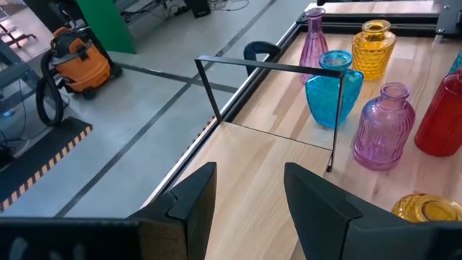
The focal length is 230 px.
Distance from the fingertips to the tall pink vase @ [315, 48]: 409 mm.
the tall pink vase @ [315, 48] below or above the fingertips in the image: Above.
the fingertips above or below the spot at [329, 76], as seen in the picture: Below.
